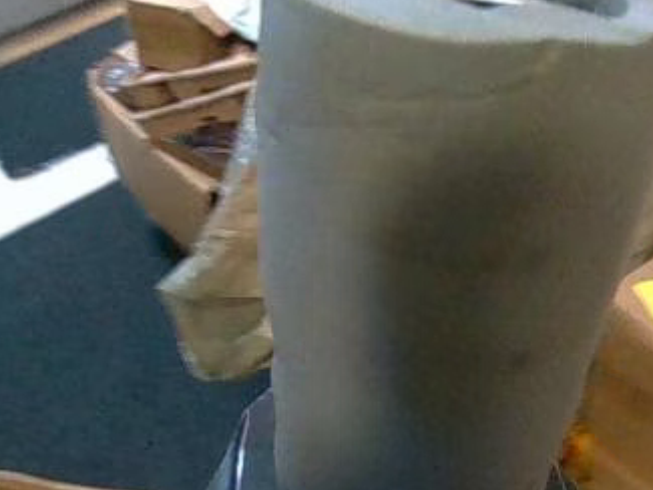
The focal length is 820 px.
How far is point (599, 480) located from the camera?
90.3cm

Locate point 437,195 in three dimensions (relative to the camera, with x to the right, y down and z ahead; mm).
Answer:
(7, -3, 55)

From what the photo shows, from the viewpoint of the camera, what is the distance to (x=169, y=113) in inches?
46.92

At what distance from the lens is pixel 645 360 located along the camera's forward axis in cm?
76.2

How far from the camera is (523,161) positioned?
5.4 centimetres

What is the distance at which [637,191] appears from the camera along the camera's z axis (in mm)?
61

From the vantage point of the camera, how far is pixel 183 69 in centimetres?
121.5

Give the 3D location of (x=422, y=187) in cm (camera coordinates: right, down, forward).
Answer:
(0.6, -0.4, 5.5)

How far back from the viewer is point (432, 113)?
0.053 meters

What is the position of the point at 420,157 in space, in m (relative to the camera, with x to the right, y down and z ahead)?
(0.006, -0.006, 0.054)

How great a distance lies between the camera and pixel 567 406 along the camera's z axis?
6.0 centimetres

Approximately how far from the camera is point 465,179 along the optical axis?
0.055m
